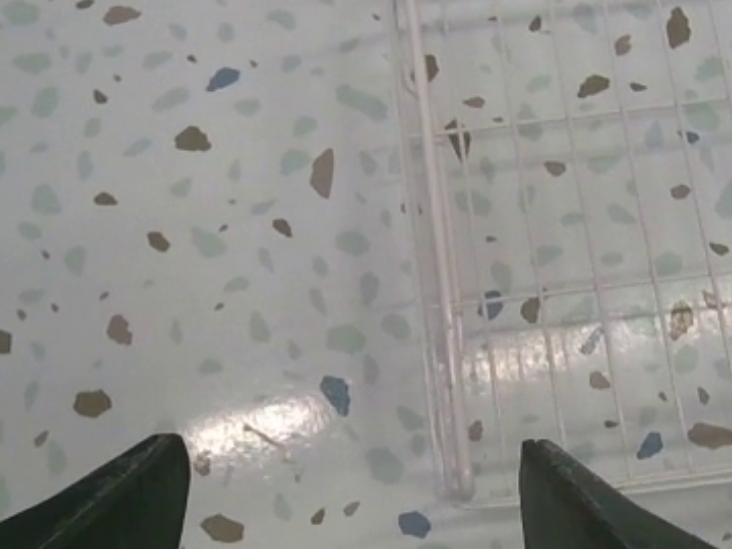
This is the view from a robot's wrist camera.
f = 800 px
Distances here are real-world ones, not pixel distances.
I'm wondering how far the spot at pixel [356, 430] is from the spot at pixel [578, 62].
Roughly 231 millimeters.
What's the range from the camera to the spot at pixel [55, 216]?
Roughly 428 millimeters.
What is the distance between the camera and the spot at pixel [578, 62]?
Roughly 433 millimeters.
